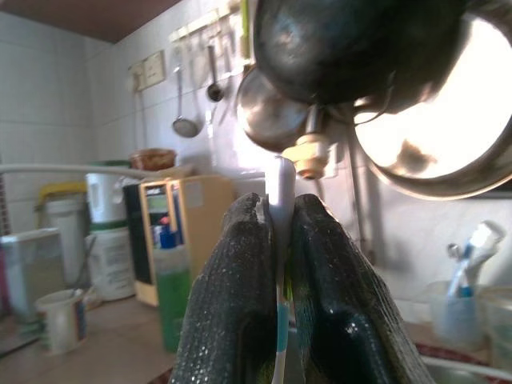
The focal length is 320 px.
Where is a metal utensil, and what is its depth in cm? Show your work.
Location: (216, 92)
Opposite edges: (215, 54), (215, 102)
Size in the image = 102 − 54 = 48 px
Actual size ≈ 10.8 cm
Depth = focal length × actual size ÷ size in the image = 320 × 10.8 ÷ 48 = 72.0 cm
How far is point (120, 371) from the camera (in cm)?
48.9
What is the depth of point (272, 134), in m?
0.53
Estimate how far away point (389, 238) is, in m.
0.55
